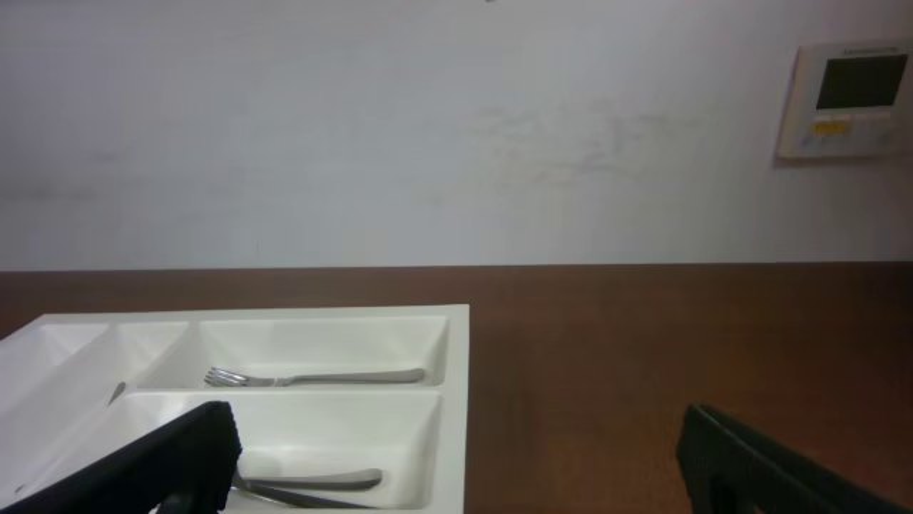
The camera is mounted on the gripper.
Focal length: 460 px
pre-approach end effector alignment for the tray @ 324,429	Left: 9.7 centimeters and down: 19.1 centimeters
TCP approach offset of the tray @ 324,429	18.9 centimeters
